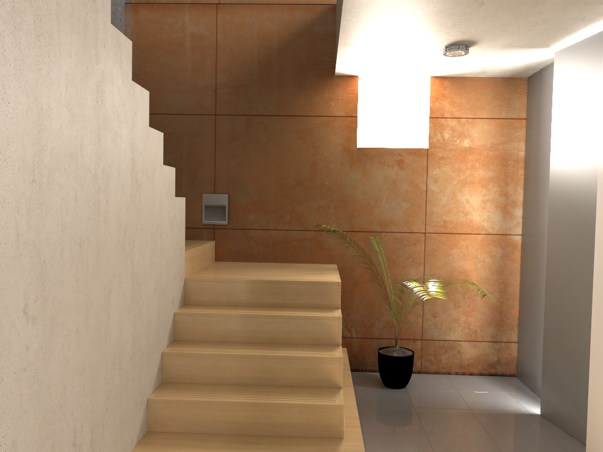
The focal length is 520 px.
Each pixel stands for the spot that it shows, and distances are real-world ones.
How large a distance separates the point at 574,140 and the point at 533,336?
1627 millimetres

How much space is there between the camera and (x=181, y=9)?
443cm

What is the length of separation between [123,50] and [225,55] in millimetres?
2179

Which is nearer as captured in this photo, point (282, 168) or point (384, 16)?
point (384, 16)

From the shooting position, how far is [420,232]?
175 inches

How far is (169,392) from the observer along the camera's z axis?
288 cm

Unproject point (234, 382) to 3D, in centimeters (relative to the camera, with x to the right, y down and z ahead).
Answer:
(-39, 90, 302)

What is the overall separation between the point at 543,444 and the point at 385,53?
277 centimetres

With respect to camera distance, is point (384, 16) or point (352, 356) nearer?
point (384, 16)

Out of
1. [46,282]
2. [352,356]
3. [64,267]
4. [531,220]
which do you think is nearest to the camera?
[46,282]

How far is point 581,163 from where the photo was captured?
3253 millimetres

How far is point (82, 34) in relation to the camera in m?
1.95

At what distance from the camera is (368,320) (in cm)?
448

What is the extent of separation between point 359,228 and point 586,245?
69.7 inches

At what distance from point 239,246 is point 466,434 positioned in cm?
229

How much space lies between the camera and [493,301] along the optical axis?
444 cm

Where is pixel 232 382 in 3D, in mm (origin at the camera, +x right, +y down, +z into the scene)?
(-397, 904, 3019)

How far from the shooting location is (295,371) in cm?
300

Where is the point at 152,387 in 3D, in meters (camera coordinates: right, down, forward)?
(-0.82, 0.89, 2.88)

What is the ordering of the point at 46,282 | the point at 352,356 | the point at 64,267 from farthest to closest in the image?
the point at 352,356
the point at 64,267
the point at 46,282

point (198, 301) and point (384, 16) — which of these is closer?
point (384, 16)

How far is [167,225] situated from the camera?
10.1ft

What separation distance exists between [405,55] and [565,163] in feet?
4.35
